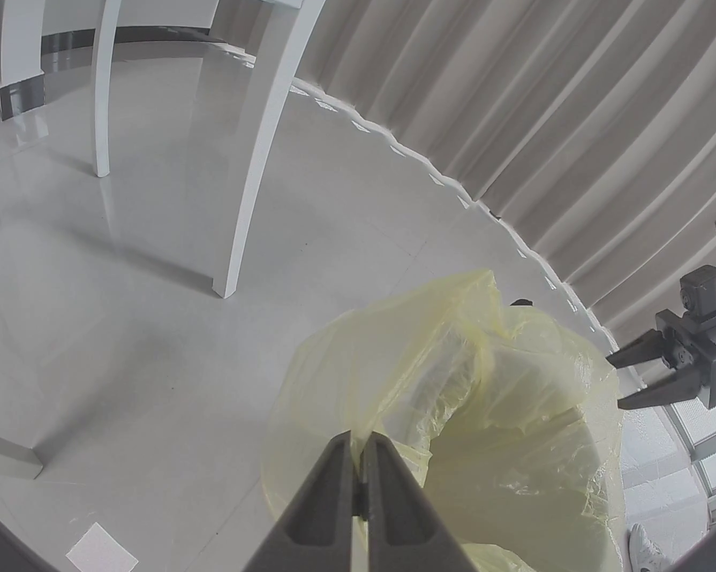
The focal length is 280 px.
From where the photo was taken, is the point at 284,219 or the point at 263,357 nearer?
the point at 263,357

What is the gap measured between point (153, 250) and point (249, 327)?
0.647 ft

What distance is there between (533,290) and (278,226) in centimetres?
94.3

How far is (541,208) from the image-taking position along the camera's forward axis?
3.660 ft

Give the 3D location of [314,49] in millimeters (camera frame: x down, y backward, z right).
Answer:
(-1176, -1116, -212)

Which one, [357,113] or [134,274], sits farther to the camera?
[357,113]

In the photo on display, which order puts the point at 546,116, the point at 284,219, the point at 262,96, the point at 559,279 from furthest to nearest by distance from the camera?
the point at 559,279 → the point at 546,116 → the point at 284,219 → the point at 262,96

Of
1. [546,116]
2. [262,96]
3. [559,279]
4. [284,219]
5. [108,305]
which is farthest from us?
[559,279]

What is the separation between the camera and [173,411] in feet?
0.85

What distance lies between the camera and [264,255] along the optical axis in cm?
46.4

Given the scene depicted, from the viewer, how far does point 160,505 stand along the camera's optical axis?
7.62 inches

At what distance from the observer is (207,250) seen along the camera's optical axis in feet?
1.36

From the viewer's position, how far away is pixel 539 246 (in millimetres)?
1161

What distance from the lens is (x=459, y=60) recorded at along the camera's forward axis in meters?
0.90

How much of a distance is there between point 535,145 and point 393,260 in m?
0.92

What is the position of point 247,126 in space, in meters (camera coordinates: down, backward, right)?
(-0.141, -0.215, -0.097)

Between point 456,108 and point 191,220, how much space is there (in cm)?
116.3

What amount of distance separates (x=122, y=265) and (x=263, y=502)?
0.37 m

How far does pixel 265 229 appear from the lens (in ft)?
1.66

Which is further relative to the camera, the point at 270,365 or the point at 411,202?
the point at 411,202

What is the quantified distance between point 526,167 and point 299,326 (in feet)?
3.87

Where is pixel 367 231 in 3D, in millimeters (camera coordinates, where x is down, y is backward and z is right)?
(-129, -655, 22)

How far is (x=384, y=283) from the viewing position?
0.57m
